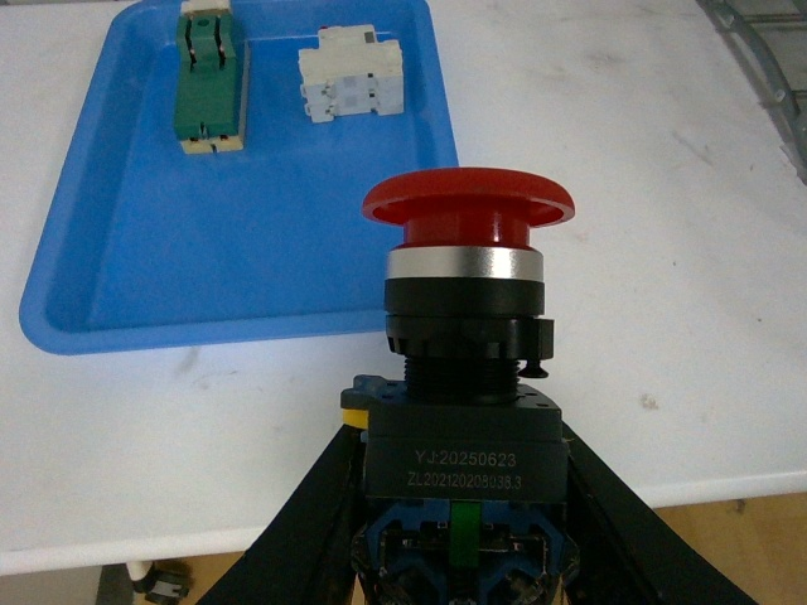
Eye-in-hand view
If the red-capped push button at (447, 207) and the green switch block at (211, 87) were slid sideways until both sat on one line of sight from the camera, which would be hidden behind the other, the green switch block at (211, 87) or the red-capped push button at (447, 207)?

the green switch block

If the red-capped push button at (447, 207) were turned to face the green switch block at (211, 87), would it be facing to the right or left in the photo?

left

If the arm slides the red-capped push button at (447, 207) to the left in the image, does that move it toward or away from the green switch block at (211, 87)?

toward

